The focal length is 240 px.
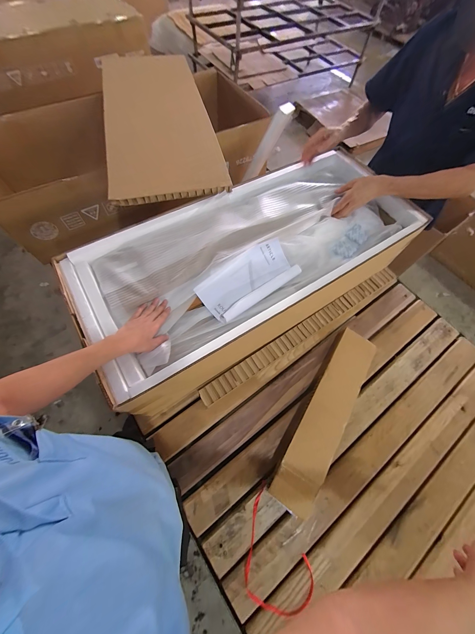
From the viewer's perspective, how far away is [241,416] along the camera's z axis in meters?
0.786

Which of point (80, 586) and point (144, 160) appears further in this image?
point (144, 160)

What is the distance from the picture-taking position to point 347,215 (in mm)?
833

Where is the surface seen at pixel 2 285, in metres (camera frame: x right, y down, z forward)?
(-1.834, -0.247, 1.849)

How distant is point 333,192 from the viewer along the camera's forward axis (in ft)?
2.864

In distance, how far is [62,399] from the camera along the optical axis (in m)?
1.465

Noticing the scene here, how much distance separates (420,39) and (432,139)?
27.1 cm

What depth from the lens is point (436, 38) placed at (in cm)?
67.7

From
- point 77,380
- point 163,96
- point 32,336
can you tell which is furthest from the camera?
point 32,336

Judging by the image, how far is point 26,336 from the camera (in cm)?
170.3

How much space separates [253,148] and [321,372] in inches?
40.11

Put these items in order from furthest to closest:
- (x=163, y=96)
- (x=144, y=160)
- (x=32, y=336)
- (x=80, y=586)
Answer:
(x=32, y=336) > (x=144, y=160) > (x=163, y=96) > (x=80, y=586)

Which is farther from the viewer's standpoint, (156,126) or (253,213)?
(156,126)

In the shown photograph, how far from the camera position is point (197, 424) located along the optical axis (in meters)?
0.766

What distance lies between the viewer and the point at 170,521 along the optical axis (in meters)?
0.411

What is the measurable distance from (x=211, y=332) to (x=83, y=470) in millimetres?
409

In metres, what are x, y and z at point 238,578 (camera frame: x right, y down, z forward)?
(0.002, 0.694, 0.629)

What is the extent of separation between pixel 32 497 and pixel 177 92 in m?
1.682

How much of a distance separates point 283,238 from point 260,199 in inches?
8.02

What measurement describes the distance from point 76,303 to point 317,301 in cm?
71.8

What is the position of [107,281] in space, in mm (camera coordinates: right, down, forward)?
(-367, -101, 672)

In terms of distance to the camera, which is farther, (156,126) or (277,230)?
(156,126)

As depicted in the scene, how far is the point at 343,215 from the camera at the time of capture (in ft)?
2.753
